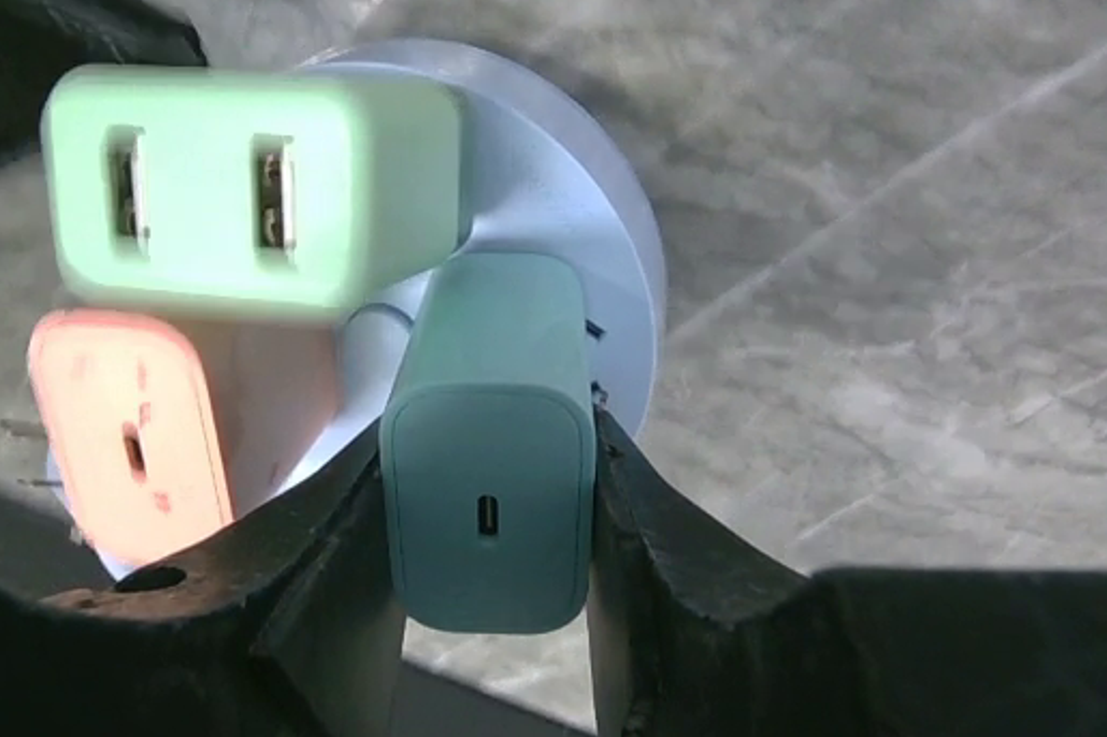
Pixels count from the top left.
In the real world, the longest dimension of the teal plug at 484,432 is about six centimetres.
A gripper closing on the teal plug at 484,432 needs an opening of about three centimetres.
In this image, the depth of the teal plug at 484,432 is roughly eleven centimetres.
